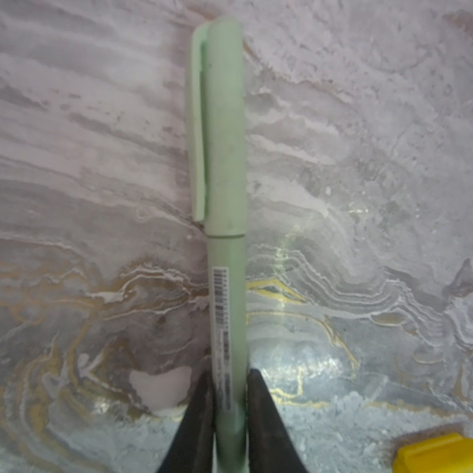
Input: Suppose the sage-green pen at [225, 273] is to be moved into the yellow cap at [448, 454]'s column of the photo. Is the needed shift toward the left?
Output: No.
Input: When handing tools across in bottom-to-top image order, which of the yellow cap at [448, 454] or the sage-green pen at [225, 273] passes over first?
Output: The yellow cap.
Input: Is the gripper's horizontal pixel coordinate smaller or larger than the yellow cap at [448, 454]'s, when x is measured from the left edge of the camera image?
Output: Smaller.
